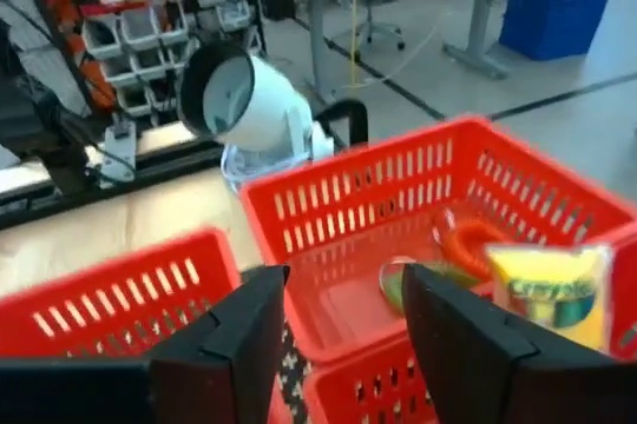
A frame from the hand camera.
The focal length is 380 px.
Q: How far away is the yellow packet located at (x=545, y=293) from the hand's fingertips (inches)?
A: approximately 2.3 inches
